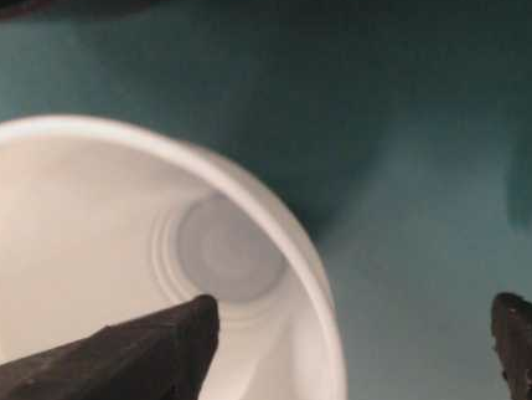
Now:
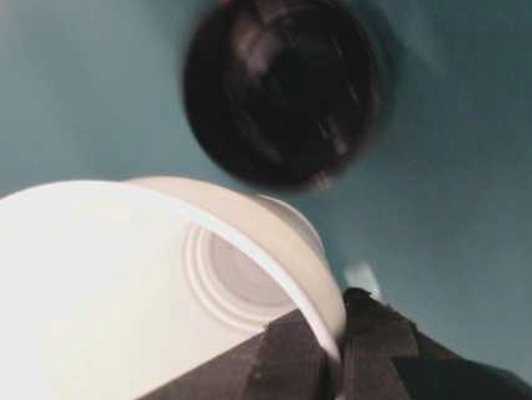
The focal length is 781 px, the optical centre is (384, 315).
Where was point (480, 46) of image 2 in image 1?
out of view
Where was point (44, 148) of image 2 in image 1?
out of view
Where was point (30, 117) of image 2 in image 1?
out of view
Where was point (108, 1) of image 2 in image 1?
out of view
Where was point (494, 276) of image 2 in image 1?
[460, 191]
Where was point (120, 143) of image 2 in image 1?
out of view
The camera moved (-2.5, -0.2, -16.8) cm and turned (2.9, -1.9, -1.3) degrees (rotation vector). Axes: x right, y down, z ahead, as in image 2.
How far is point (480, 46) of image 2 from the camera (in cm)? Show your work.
Match in image 1: out of view, so can't triangulate
Depth by eye ≈ 33.0 cm
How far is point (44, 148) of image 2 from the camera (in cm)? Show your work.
Match in image 1: out of view, so can't triangulate
Depth by eye ≈ 36.9 cm
